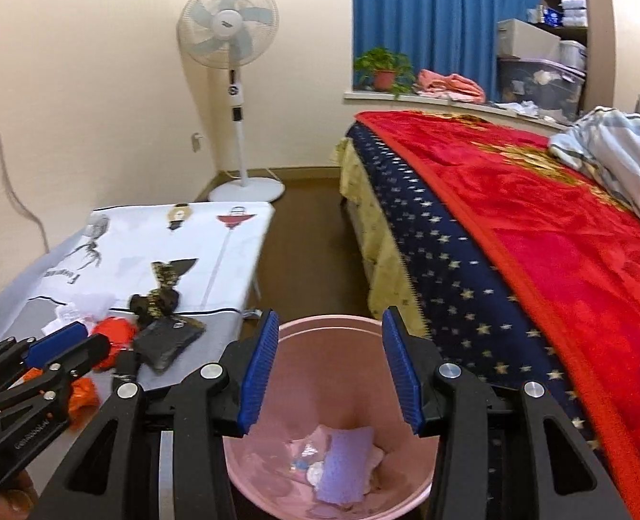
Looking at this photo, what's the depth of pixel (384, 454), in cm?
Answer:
41.8
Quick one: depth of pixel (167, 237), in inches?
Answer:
20.5
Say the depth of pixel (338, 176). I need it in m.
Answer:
1.656
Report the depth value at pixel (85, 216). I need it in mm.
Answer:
562
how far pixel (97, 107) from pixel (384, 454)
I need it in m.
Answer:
1.028
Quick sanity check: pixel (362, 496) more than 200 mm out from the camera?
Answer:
yes
